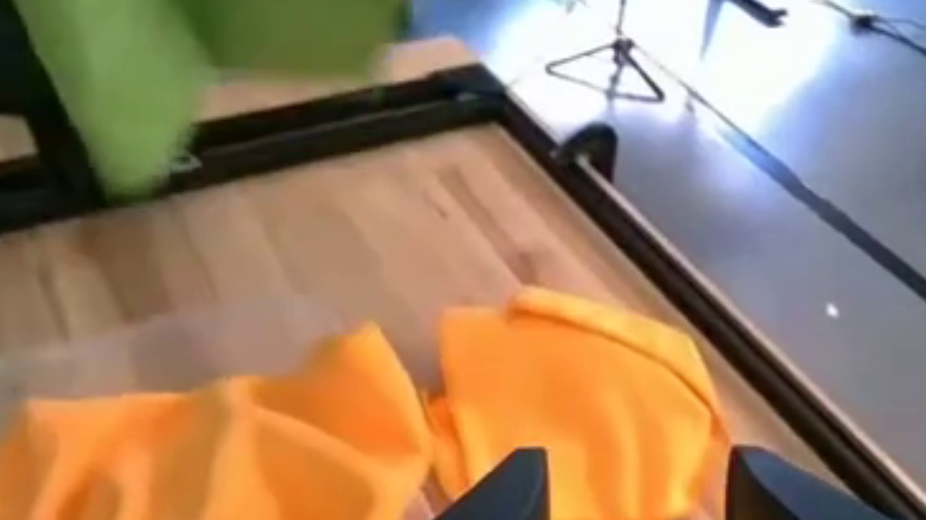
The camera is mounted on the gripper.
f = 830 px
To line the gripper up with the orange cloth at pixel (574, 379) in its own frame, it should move 9 mm to the left and 154 mm down.
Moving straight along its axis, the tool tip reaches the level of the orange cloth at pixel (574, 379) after 390 mm.
